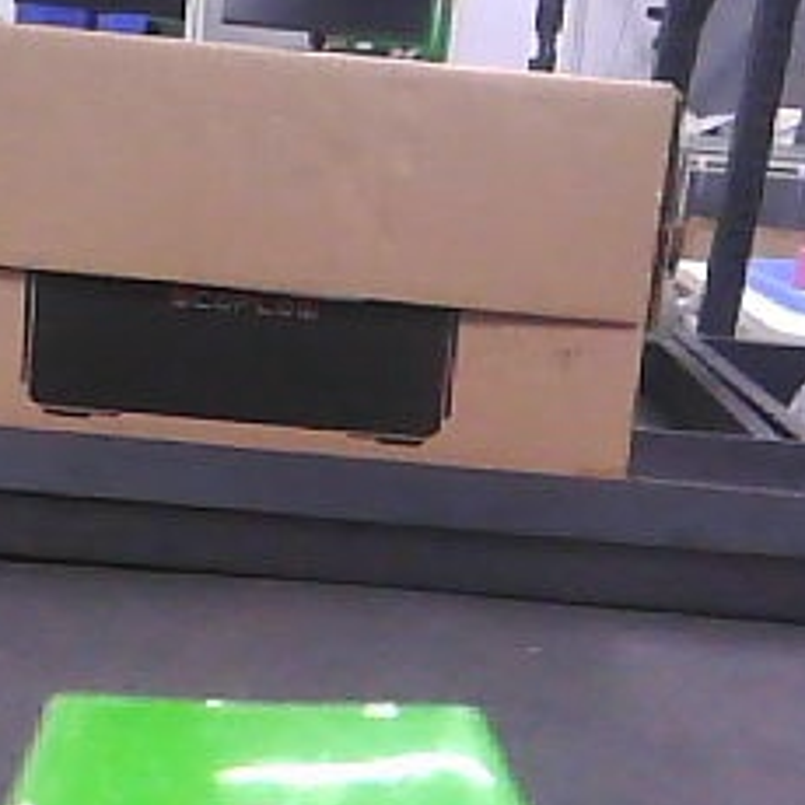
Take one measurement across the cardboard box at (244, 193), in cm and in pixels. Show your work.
Real size ≈ 21.0 cm
Edges: (222, 441), (258, 51)
Apparent size = sqrt((258 - 222)^2 + (441 - 51)^2) = 392 px
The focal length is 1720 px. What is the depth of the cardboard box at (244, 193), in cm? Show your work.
Distance = focal length * real size / apparent size = 1720 * 21.0 / 392 = 92.1 cm
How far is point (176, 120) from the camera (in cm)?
92.3
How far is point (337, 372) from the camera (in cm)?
96.3
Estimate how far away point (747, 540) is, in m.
0.970
